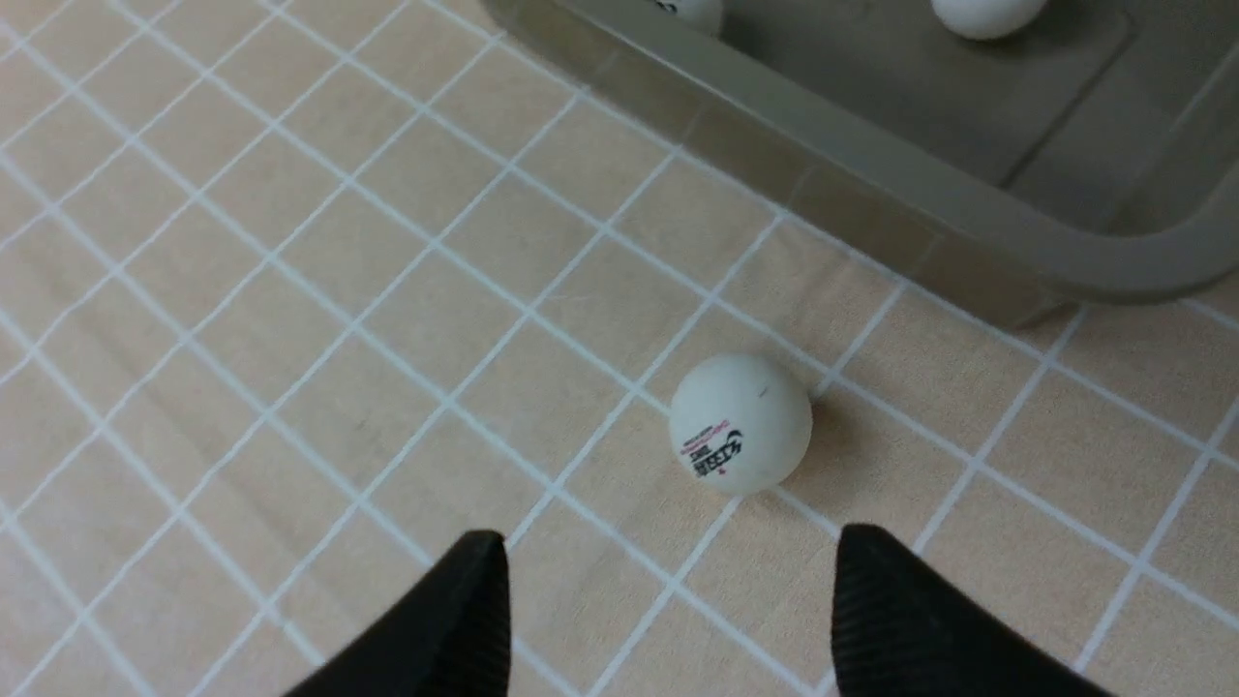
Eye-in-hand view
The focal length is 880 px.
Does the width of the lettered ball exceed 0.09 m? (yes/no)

No

